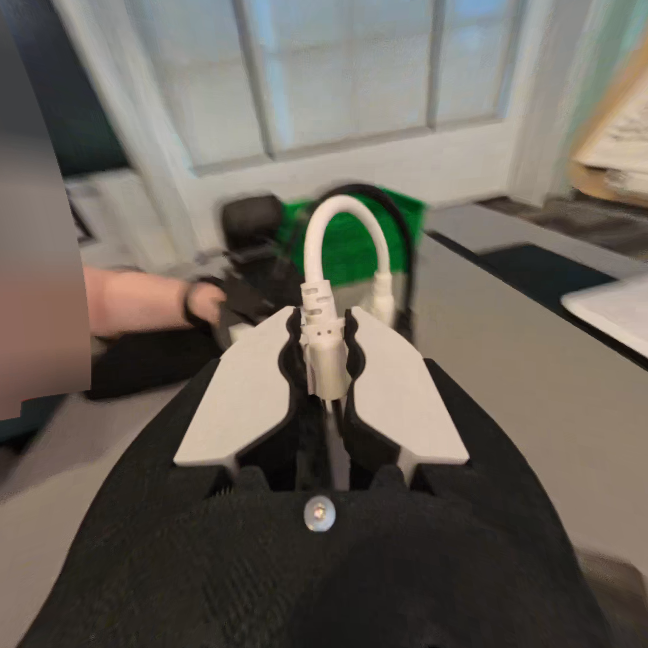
what is distance between point (197, 209) and point (467, 66)
(Unit: metres)
Answer:
roughly 2.70 metres
what is distance of point (426, 133) to the camera
(Unit: metres)
Answer:
roughly 2.53 metres
What's the depth of point (467, 66) in this frame? (Unit: metres)
Answer:
roughly 2.36 metres
Determine whether point (557, 292) is positioned at a distance of less than 0.52 metres from the camera. True or false?
Answer:
true
Straight-line distance, point (496, 229) to point (315, 15)? (Unit: metres)
Answer:
roughly 2.66 metres
